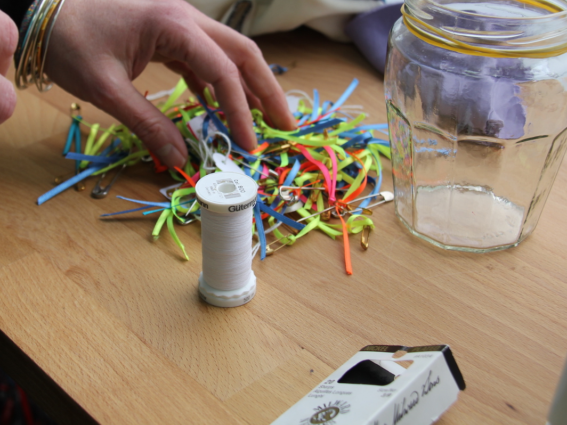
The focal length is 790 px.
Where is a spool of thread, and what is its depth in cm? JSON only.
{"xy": [227, 237], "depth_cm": 34.8}
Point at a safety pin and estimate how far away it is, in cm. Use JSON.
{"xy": [369, 206], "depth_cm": 43.1}
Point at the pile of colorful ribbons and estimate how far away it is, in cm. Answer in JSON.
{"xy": [276, 165], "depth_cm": 46.2}
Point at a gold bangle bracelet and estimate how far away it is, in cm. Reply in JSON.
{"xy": [42, 33], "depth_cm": 44.8}
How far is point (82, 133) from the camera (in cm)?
50.4
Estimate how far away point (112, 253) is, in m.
0.399
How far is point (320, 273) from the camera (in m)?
0.386
